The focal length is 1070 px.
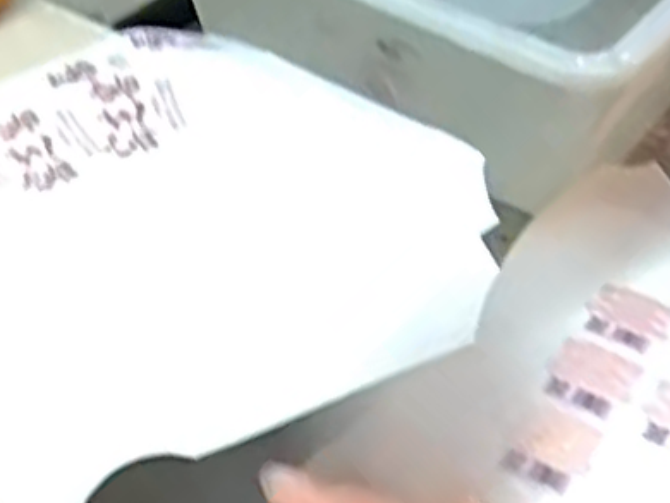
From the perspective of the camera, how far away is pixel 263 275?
0.477 metres

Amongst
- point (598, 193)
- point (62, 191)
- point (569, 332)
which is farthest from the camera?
point (598, 193)

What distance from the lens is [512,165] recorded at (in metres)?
0.640

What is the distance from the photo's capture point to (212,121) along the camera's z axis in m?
0.542

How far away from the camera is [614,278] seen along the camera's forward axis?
2.007 ft

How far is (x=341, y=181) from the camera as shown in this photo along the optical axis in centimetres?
51.0

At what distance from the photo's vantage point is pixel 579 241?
62.5 centimetres

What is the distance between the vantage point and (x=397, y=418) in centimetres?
54.8

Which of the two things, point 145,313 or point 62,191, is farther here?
point 62,191

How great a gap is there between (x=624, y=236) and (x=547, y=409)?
0.133m

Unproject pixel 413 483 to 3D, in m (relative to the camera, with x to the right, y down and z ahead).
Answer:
(0.038, 0.112, 0.527)

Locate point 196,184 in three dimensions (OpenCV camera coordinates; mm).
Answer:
(-65, -32, 506)

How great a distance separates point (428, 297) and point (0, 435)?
18.4 centimetres

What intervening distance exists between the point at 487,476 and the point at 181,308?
179mm

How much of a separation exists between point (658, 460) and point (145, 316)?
26.1cm

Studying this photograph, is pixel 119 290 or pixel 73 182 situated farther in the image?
pixel 73 182

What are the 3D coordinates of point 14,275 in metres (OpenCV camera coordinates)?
(-0.140, 0.010, 0.474)

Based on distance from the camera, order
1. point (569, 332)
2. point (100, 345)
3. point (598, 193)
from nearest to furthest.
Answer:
point (100, 345) < point (569, 332) < point (598, 193)

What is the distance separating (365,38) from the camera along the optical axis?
0.636m

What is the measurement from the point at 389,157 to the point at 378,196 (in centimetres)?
2.6

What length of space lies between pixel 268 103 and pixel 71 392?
0.642 ft

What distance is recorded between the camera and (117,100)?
0.558 m

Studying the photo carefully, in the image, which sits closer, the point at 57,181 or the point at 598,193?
the point at 57,181
